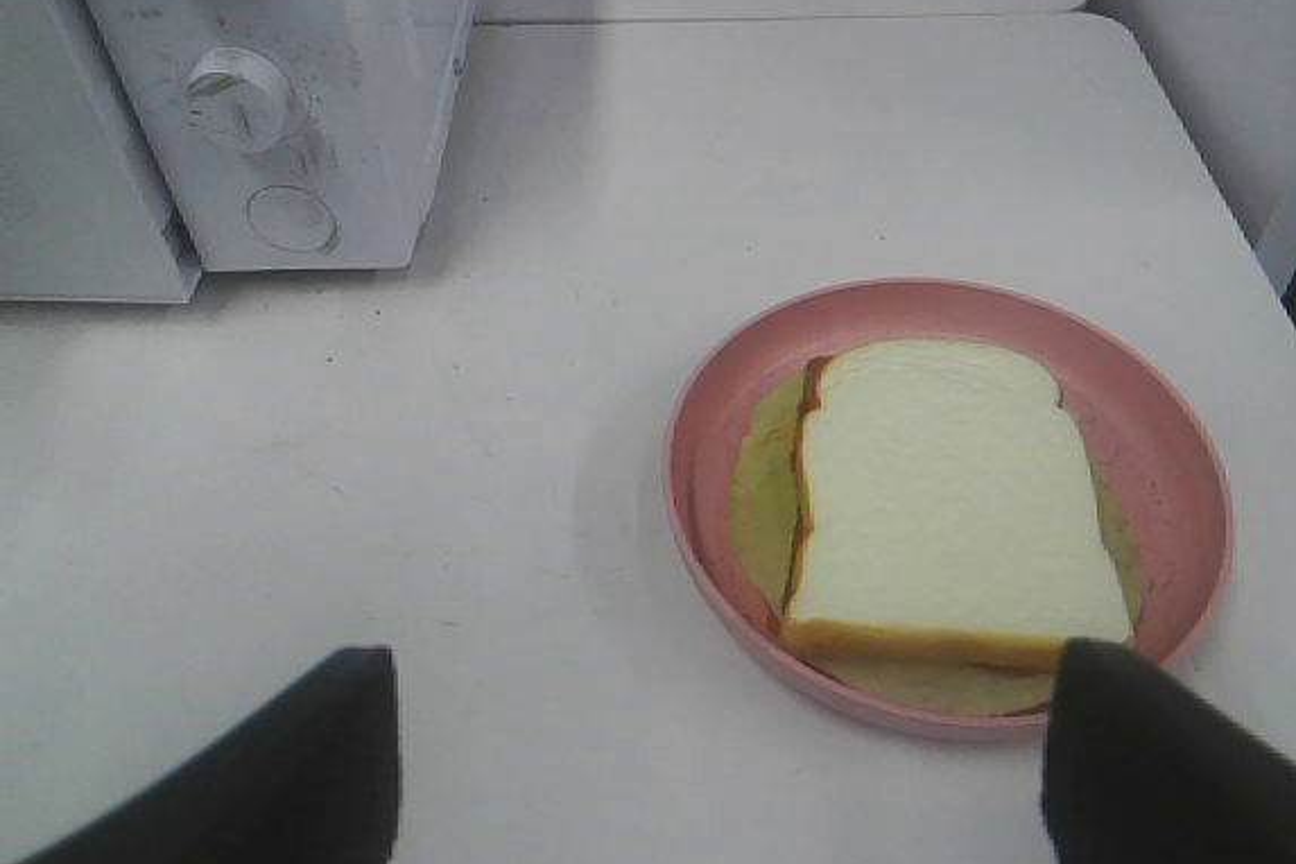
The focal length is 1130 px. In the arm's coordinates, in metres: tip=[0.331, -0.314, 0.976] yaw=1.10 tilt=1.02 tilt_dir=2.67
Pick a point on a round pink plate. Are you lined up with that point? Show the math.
Round pink plate: at (1177, 442)
Where the gripper would land if it went straight down: below the picture
Error right in the picture ≈ 0.184 m
Error up in the picture ≈ 0.212 m
Picture right, in the arm's axes = (cos(yaw), sin(yaw)) = (cos(1.10), sin(1.10)) = (0.454, 0.891)
Picture up, in the arm's axes = (-sin(yaw), cos(yaw)) = (-0.891, 0.454)
Move = error right × picture right + error up × picture up = 0.184 × (0.454, 0.891) + 0.212 × (-0.891, 0.454) = (-0.105, 0.260) m
Target = tip + move = (0.331, -0.314) + (-0.105, 0.260) = (0.226, -0.054) m
Distance to move = √((-0.105)² + 0.260²) = 0.280 m
Lined up (within 0.02 m)? 0.280 ≥ 0.02, so no
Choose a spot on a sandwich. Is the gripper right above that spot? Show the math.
Sandwich: at (951, 500)
Where the gripper would land if it went straight down: below the picture
Error right in the picture ≈ 0.084 m
Error up in the picture ≈ 0.165 m
Picture right, in the arm's axes = (cos(yaw), sin(yaw)) = (cos(1.10), sin(1.10)) = (0.454, 0.891)
Picture up, in the arm's axes = (-sin(yaw), cos(yaw)) = (-0.891, 0.454)
Move = error right × picture right + error up × picture up = 0.084 × (0.454, 0.891) + 0.165 × (-0.891, 0.454) = (-0.109, 0.150) m
Target = tip + move = (0.331, -0.314) + (-0.109, 0.150) = (0.222, -0.164) m
Distance to move = √((-0.109)² + 0.150²) = 0.185 m
Lined up (within 0.02 m)? 0.185 ≥ 0.02, so no
